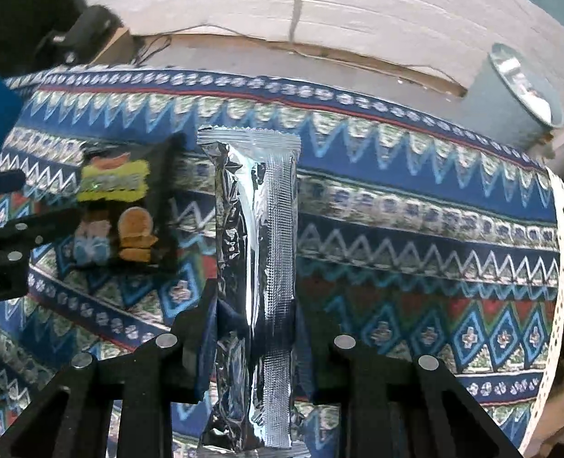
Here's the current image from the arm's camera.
### How far is the spot at (114,344) from me, looking through this camera? In cm, please. Number only.
16.9

### Which lies at a shorter distance from the camera: the spot at (138,234) or the spot at (220,411)?
spot at (220,411)

### Which of the spot at (26,213) and the spot at (106,23) is the camera farther from?
spot at (106,23)

### Please report the distance between the lens and the spot at (29,131). In cm, please. Number only.
19.7

### Depth of the spot at (408,285) from the viewer? In cm, please. Number only.
18.1

